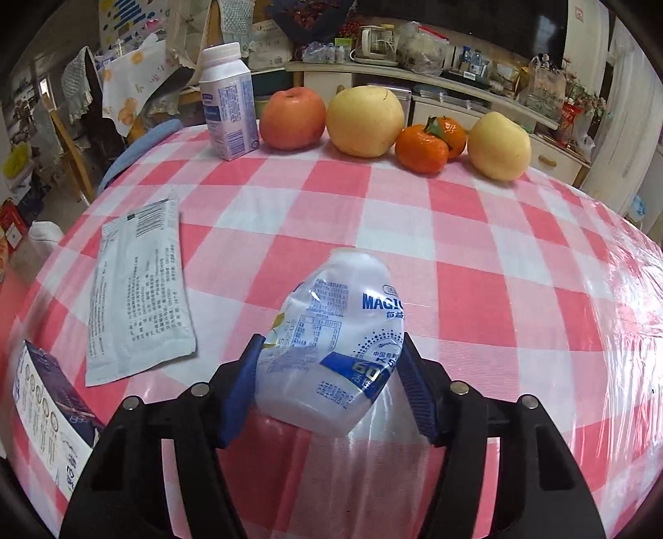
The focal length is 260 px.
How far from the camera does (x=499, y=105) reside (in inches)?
34.13

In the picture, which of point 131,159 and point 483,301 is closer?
point 483,301

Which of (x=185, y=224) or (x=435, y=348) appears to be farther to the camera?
(x=185, y=224)

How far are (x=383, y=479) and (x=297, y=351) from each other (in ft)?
0.24

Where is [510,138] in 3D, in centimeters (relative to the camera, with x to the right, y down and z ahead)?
(18.5, -14.2, 19.0)

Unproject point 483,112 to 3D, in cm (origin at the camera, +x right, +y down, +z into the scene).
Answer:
(75.5, -81.3, 92.0)

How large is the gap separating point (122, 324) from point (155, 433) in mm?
94

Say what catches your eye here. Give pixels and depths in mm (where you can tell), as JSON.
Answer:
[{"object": "screw cap", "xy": [221, 53]}, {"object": "pink-and-white checked tablecloth", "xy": [477, 299], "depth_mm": 143}]

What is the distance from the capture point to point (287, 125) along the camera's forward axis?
226 mm

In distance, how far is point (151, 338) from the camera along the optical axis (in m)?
0.12

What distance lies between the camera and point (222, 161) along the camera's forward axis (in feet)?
0.82

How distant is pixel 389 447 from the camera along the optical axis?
9.5 cm

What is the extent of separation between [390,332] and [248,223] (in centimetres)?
13.3

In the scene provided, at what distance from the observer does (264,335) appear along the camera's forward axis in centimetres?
12.9

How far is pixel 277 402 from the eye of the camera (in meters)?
0.09

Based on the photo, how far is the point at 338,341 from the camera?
104 millimetres

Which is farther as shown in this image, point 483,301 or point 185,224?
point 185,224

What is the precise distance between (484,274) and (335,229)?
0.11 m
